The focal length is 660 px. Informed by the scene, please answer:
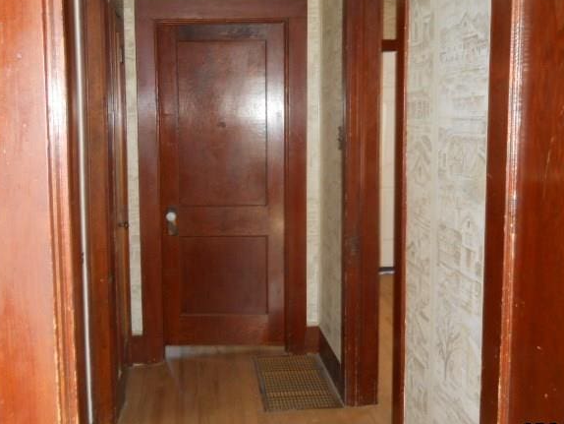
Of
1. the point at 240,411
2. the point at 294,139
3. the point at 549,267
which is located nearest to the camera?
the point at 549,267

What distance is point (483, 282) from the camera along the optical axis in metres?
1.55

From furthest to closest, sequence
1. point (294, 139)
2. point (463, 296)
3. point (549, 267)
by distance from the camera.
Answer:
point (294, 139)
point (463, 296)
point (549, 267)

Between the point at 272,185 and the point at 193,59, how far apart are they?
0.87 m

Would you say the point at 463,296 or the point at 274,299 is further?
the point at 274,299

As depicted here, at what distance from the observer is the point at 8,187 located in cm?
103

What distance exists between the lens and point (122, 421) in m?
3.17

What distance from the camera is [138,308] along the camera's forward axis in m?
3.89

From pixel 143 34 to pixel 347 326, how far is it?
1952 mm

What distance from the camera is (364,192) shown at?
3208mm

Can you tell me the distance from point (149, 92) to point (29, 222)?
9.14 feet

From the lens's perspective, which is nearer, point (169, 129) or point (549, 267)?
point (549, 267)

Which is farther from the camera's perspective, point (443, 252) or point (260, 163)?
point (260, 163)

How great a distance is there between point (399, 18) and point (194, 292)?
7.63ft

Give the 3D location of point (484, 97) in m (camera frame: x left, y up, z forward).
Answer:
(-0.48, 0.27, 1.56)

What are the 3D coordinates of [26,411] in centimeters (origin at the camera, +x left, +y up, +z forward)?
(42, -33, 108)

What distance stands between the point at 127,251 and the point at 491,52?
2720 millimetres

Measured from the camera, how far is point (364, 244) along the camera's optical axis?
10.6 feet

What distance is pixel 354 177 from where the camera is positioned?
3205 mm

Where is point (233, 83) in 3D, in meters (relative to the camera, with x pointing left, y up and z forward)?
(0.28, 0.75, 3.83)

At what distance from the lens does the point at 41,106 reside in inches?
40.2

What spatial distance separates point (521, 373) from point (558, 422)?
14cm

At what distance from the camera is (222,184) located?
154 inches
